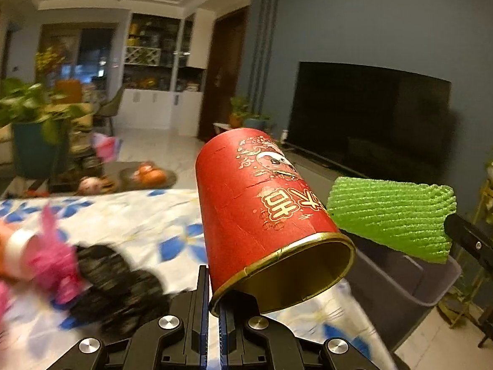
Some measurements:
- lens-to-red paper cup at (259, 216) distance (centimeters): 8.8
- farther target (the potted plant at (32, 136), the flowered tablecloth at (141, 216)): potted plant
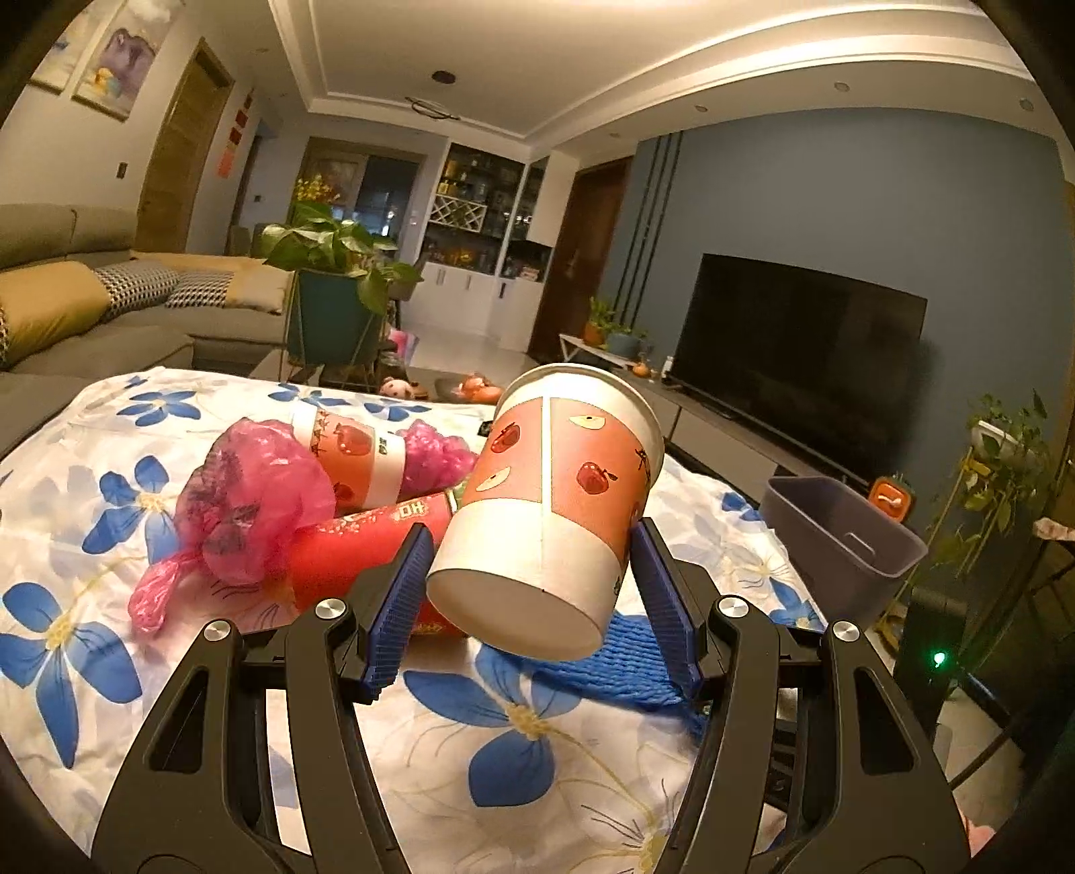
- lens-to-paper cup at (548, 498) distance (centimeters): 10.2
